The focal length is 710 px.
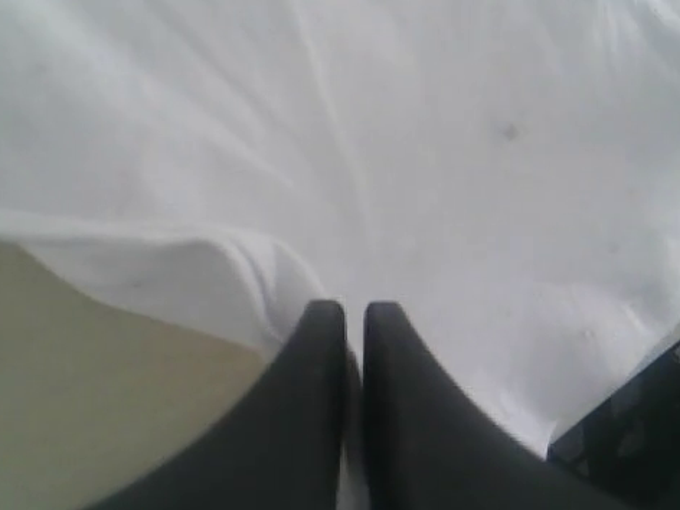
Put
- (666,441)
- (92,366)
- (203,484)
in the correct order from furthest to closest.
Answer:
(666,441) → (92,366) → (203,484)

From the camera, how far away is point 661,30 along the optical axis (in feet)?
0.84

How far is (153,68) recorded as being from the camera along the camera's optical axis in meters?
0.16

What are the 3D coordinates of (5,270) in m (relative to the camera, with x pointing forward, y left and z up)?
(0.148, 0.067, -0.003)

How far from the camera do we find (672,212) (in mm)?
271

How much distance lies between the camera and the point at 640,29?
249 mm

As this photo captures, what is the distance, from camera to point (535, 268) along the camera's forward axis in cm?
23.4

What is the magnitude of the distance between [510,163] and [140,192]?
0.387ft

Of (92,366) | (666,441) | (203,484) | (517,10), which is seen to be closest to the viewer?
(203,484)

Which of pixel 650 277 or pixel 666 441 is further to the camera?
pixel 666 441

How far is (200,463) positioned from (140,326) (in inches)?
3.87

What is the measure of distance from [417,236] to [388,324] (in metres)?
0.10

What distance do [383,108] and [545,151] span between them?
0.07 m

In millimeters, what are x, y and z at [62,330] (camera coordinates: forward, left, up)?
(155, 58, -16)

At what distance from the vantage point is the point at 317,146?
0.18 meters

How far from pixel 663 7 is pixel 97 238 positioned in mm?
217

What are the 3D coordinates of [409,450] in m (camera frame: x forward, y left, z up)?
(0.075, -0.007, -0.020)

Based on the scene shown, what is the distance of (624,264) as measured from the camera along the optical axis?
257 mm

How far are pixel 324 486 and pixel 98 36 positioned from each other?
116 millimetres

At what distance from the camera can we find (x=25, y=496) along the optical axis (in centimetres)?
15.6

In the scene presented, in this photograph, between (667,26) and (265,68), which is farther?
(667,26)

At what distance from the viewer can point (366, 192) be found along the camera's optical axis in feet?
0.63
